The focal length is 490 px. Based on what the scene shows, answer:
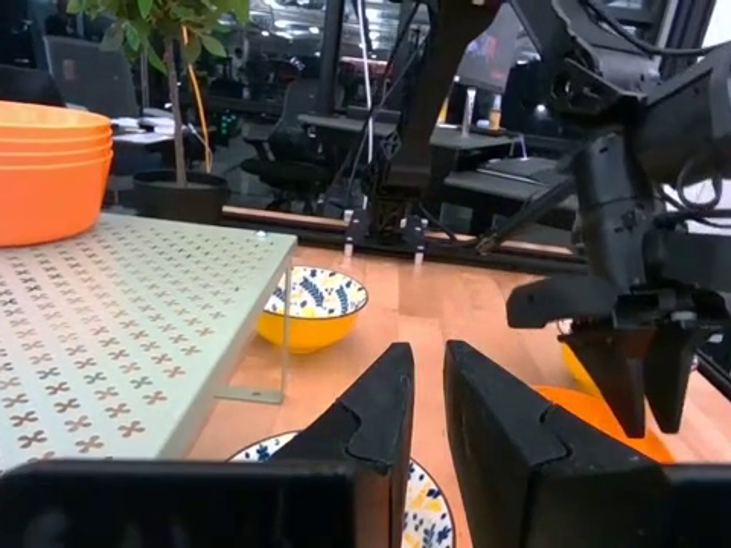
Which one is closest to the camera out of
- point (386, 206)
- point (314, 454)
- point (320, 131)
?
point (314, 454)

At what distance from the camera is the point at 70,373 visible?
0.173 metres

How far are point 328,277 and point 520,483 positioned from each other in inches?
17.22

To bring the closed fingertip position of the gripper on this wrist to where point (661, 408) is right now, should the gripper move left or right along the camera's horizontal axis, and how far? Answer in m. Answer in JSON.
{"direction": "right", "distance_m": 0.188}

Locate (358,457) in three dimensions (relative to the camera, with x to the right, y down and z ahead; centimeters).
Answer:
(-0.1, 2.2, 5.8)

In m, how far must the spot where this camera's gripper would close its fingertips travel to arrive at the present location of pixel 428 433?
0.287

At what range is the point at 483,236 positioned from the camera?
2.583 ft

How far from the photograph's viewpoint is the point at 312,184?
2560mm

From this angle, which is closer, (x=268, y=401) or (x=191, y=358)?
(x=191, y=358)

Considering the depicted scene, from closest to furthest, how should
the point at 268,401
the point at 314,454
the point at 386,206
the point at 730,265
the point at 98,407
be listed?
the point at 314,454, the point at 98,407, the point at 730,265, the point at 268,401, the point at 386,206

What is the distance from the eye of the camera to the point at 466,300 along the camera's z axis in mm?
633

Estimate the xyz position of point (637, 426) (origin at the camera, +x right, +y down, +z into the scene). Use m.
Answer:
(0.174, 0.098, 0.306)

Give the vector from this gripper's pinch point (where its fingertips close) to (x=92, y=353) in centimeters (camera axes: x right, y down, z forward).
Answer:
(-11.6, 0.9, 7.7)

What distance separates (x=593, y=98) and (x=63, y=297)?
0.342m

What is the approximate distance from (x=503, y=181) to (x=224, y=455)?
98.6cm

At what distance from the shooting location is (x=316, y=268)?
19.74 inches

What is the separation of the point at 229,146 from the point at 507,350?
280.8 cm

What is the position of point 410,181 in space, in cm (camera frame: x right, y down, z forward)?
(6.5, -13.2, 70.9)

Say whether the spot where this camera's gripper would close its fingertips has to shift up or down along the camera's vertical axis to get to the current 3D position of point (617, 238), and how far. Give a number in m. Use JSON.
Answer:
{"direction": "up", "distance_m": 0.044}

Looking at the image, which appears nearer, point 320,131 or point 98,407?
point 98,407

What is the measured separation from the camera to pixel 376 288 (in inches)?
25.13

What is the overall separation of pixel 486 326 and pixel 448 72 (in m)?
0.312

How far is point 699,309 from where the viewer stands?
0.319 meters

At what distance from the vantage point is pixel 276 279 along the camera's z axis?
0.922ft

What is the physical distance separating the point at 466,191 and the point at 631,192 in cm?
81.0

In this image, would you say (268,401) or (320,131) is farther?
(320,131)

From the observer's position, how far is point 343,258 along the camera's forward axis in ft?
2.413
